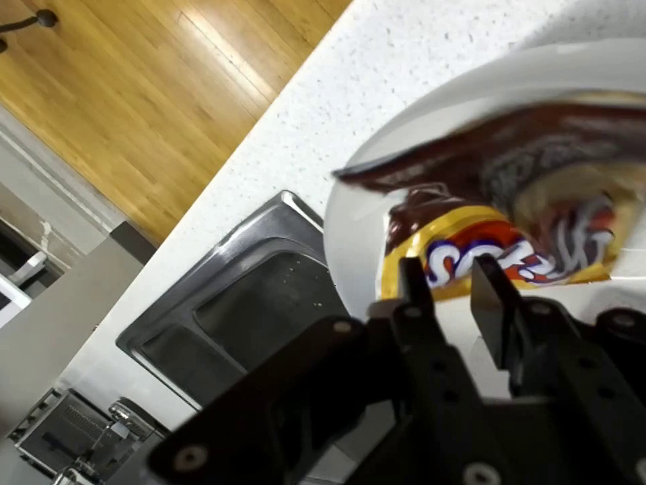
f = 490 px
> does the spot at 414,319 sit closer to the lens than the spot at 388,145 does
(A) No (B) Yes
B
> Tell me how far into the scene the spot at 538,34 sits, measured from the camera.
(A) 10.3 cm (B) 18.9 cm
B
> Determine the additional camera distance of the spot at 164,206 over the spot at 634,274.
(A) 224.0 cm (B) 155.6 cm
A
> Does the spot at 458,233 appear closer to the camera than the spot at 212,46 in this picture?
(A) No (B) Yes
B
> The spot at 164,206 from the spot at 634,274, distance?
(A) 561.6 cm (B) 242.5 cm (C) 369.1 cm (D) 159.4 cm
B
